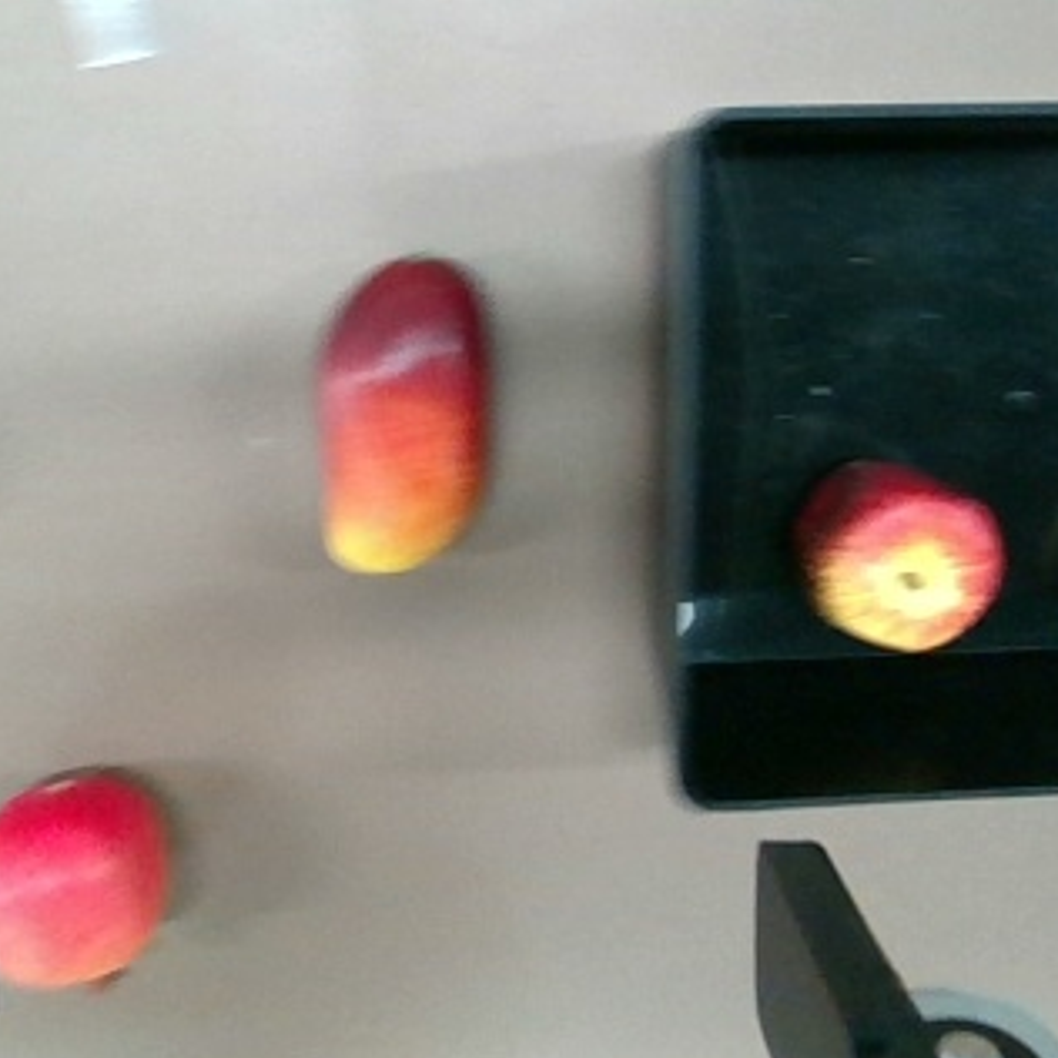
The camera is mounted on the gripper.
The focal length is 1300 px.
1. Would the apple near [902, 554] make it through a 20 cm-wide passage? Yes or no?
yes
